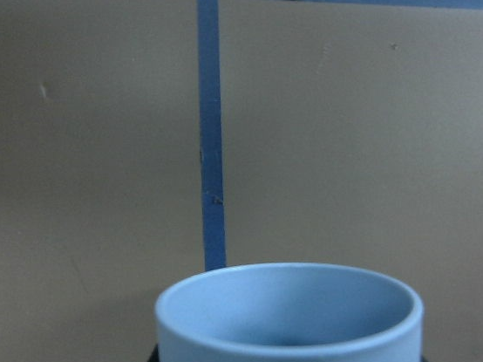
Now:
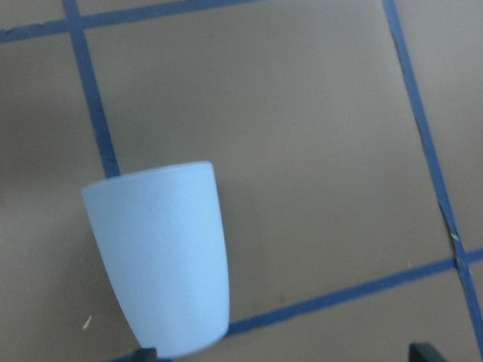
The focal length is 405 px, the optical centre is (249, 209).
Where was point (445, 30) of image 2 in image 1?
out of view
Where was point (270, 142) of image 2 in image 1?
[444, 222]
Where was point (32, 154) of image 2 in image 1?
[105, 169]
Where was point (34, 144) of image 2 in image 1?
[111, 154]
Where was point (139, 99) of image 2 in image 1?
[274, 118]
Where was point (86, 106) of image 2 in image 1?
[198, 114]
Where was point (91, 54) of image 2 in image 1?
[221, 37]
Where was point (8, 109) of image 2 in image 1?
[85, 94]
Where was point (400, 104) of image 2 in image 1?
out of view
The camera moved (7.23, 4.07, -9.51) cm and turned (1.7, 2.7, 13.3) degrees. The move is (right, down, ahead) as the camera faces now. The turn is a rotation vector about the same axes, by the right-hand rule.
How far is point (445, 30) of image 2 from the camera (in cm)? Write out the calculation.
In image 1: out of view, so can't triangulate
Estimated depth ≈ 33.5 cm
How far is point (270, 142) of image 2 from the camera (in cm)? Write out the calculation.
In image 1: (444, 222)
Lens distortion: small
Corrected for the turn = (444, 222) rotated by (-1.7, -2.7, -13.3) degrees = (420, 191)
Disparity in x = 420 - 270 = 150 px
Pixels from centre = 420 - 249 = 171 px
Depth = (focal length * move right - pixels from centre * move ahead) / disparity = (405 * 7.23 - 171 * (-9.51)) / 150 = (2928.15 - (-1626.21)) / 150 = 4554.36 / 150 = 30.4 cm
